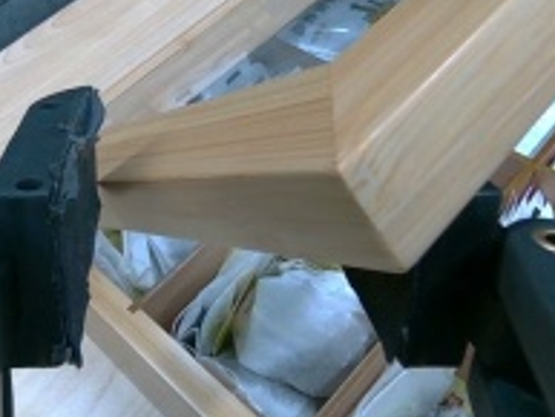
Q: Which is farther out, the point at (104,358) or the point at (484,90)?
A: point at (104,358)
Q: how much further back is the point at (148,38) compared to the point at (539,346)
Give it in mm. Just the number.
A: 351
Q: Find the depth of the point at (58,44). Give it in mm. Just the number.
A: 426
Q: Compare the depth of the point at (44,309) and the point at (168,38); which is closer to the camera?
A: point at (44,309)
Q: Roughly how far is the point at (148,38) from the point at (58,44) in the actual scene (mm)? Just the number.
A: 67
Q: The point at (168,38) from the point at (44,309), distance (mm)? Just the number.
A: 367
